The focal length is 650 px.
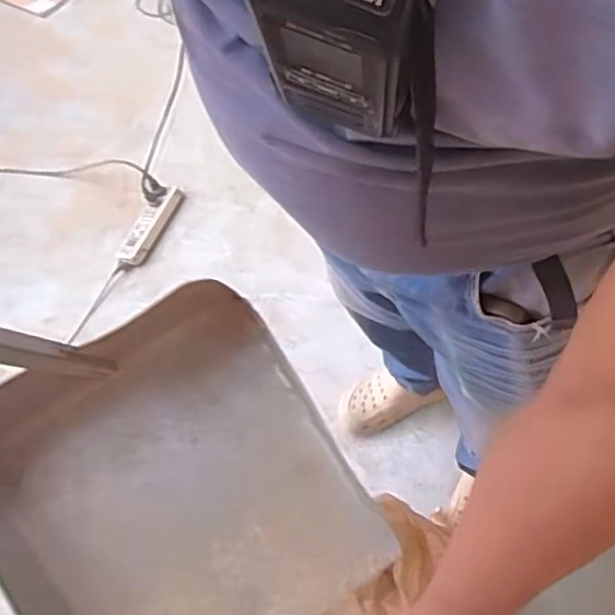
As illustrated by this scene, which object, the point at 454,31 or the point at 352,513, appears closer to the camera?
the point at 454,31

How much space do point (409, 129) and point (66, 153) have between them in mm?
1824

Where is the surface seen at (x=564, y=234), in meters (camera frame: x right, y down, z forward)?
(0.156, -0.044, 0.369)

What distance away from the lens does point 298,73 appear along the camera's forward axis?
0.233m

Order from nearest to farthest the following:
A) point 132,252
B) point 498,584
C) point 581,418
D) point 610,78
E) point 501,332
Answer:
point 610,78, point 581,418, point 498,584, point 501,332, point 132,252

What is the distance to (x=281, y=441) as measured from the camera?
0.656m

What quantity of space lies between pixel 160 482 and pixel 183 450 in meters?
0.034

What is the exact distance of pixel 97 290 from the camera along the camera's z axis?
1.604m

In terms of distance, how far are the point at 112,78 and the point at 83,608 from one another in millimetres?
1760

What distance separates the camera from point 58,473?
65.1cm

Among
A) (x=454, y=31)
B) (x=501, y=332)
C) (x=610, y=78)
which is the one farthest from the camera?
(x=501, y=332)

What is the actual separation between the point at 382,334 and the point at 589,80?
77.2 centimetres

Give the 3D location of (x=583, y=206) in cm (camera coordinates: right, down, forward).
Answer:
(15.3, -5.6, 33.5)

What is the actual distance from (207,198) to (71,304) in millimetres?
391

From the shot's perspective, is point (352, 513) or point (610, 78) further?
point (352, 513)

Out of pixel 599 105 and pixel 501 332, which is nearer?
pixel 599 105

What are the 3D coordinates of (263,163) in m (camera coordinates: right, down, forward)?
(-0.021, -0.079, 0.366)

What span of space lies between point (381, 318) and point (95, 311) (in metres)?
0.905

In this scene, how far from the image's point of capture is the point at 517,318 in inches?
19.26

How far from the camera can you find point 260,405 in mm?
662

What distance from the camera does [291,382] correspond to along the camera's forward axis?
2.147 ft

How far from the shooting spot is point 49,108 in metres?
2.053

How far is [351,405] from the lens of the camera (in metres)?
1.266
